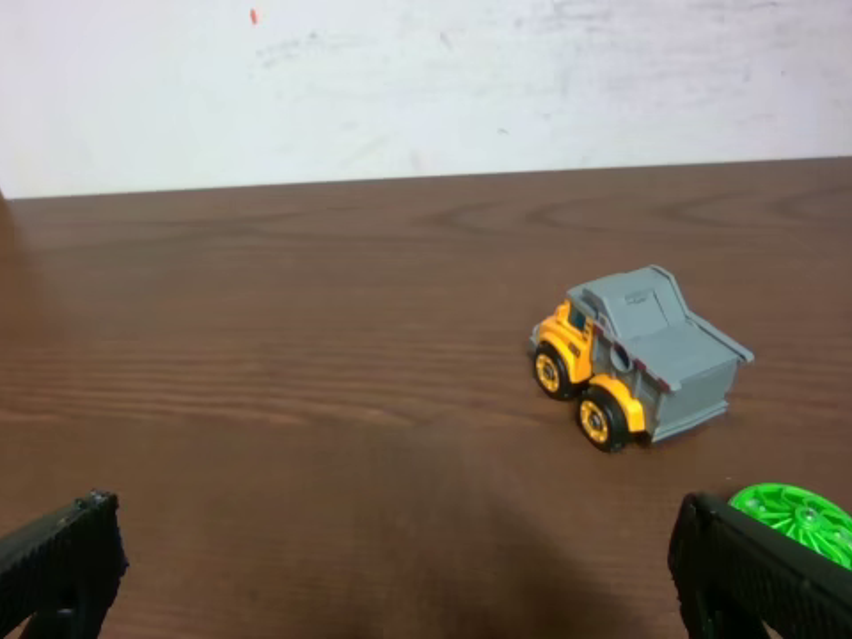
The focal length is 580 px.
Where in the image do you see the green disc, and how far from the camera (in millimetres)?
x=804, y=526, 225 mm

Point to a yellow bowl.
not found

